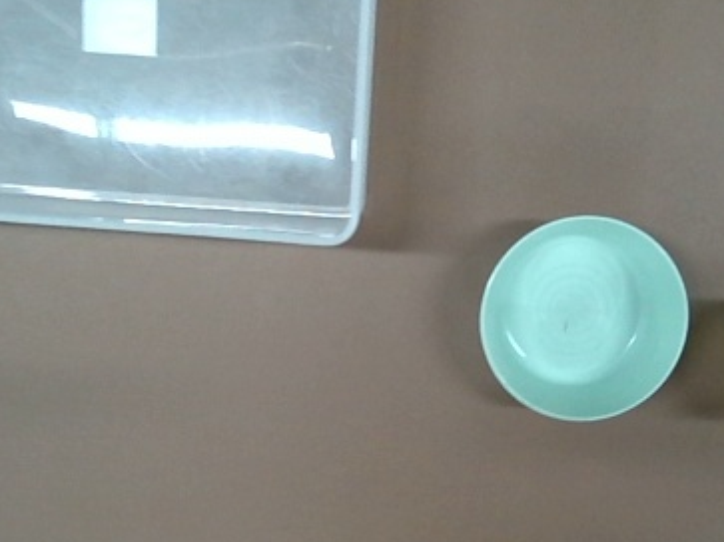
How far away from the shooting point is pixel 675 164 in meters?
0.465

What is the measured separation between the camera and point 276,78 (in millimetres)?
487

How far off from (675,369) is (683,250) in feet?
0.252

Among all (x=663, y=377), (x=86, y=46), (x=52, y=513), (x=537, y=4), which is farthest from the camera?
(x=52, y=513)

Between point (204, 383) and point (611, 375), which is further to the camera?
point (204, 383)

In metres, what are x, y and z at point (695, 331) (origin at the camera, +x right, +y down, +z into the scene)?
(0.212, 0.038, 0.472)

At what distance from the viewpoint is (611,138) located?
46.8 centimetres

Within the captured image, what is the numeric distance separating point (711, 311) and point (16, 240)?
444 millimetres

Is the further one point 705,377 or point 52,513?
point 52,513

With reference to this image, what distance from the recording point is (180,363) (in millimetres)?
512

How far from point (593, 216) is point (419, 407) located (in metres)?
0.164

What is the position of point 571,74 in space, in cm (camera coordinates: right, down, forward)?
(12.7, -11.8, 46.7)

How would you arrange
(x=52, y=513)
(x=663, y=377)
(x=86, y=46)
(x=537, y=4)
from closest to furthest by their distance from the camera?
1. (x=663, y=377)
2. (x=537, y=4)
3. (x=86, y=46)
4. (x=52, y=513)

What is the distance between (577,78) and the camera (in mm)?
467

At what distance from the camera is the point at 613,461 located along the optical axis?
48.5cm

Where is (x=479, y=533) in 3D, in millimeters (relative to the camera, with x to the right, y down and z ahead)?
(79, 176, 500)

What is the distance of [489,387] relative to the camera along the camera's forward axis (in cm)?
49.0

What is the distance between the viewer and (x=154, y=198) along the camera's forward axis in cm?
50.3

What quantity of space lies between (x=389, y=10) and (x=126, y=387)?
0.291m

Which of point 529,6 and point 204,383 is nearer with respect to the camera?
point 529,6

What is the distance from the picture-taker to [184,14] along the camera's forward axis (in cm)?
49.0

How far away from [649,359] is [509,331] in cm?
8.7

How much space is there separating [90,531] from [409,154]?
1.089 feet
